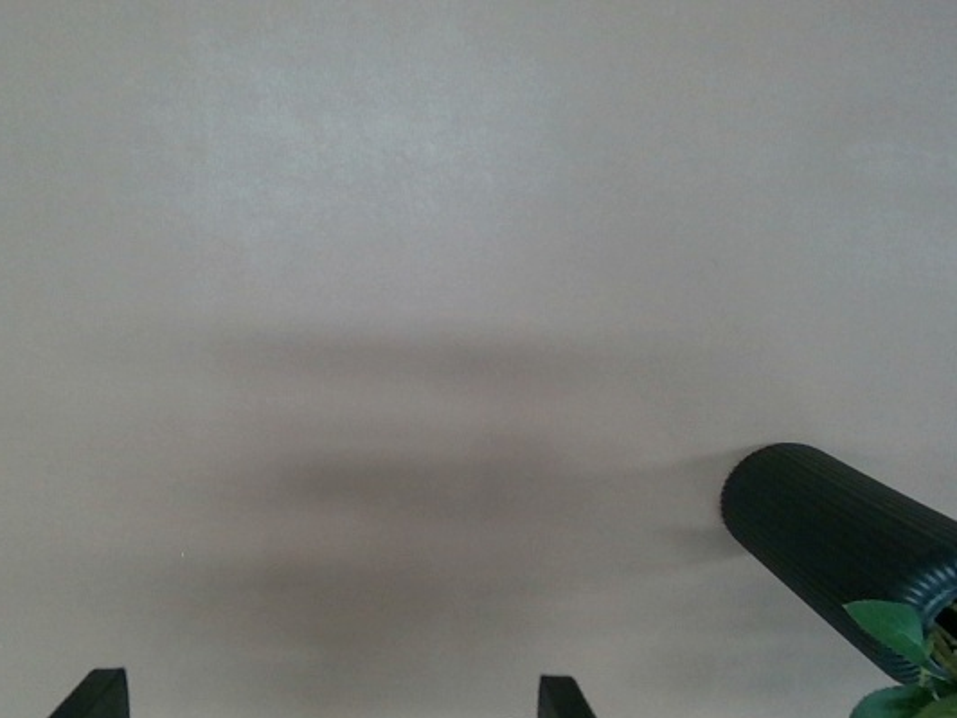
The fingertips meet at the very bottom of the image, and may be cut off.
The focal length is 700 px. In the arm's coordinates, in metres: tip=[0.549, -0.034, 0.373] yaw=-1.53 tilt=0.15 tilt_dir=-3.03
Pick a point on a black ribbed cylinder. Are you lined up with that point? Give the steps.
Black ribbed cylinder: at (842, 538)
Going straight down, the gripper lands at: (361, 385)
Error right in the picture ≈ 0.297 m
Error up in the picture ≈ -0.073 m
Picture right, in the arm's axes = (cos(yaw), sin(yaw)) = (cos(-1.53), sin(-1.53)) = (0.041, -0.999)
Picture up, in the arm's axes = (-sin(yaw), cos(yaw)) = (0.999, 0.041)
Move = error right · picture right + error up · picture up = 0.297 · (0.041, -0.999) + (-0.073) · (0.999, 0.041) = (-0.061, -0.300) m
Target = tip + move = (0.549, -0.034) + (-0.061, -0.300) = (0.488, -0.334) m
Distance to move = √((-0.061)² + (-0.300)²) = 0.306 m
Lined up (within 0.02 m)? 0.306 ≥ 0.02, so no
